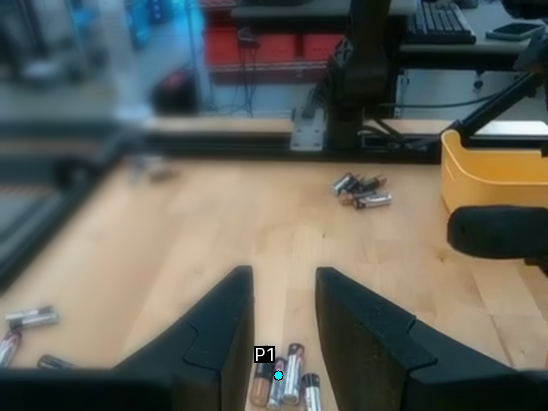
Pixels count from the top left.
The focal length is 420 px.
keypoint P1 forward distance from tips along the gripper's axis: 17.5 cm
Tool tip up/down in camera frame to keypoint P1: Down
